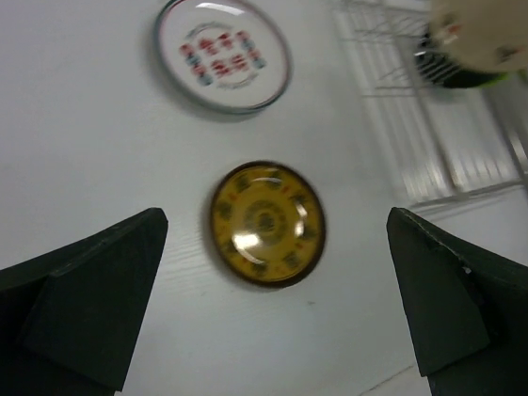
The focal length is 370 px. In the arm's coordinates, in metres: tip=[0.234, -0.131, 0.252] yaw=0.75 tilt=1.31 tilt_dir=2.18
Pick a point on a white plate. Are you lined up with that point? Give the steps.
White plate: at (222, 50)
Going straight down, the gripper lands at: (167, 280)
Offset right in the image ≈ 0.032 m
Offset up in the image ≈ 0.278 m
Image right, in the arm's axes = (cos(yaw), sin(yaw)) = (cos(0.75), sin(0.75)) = (0.732, 0.682)
Image up, in the arm's axes = (-sin(yaw), cos(yaw)) = (-0.682, 0.732)
Move = offset right × image right + offset up × image up = 0.032 × (0.732, 0.682) + 0.278 × (-0.682, 0.732) = (-0.166, 0.225) m
New position = tip + move = (0.234, -0.131) + (-0.166, 0.225) = (0.068, 0.094) m
Distance to move = √((-0.166)² + 0.225²) = 0.280 m
Lined up (within 0.02 m)? 0.280 ≥ 0.02, so no
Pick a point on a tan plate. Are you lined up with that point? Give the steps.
Tan plate: at (498, 22)
Going straight down, the gripper lands at: (167, 280)
Offset right in the image ≈ 0.266 m
Offset up in the image ≈ 0.247 m
Image right, in the arm's axes = (cos(yaw), sin(yaw)) = (cos(0.75), sin(0.75)) = (0.732, 0.682)
Image up, in the arm's axes = (-sin(yaw), cos(yaw)) = (-0.682, 0.732)
Move = offset right × image right + offset up × image up = 0.266 × (0.732, 0.682) + 0.247 × (-0.682, 0.732) = (0.026, 0.362) m
New position = tip + move = (0.234, -0.131) + (0.026, 0.362) = (0.260, 0.231) m
Distance to move = √(0.026² + 0.362²) = 0.363 m
Lined up (within 0.02 m)? 0.363 ≥ 0.02, so no
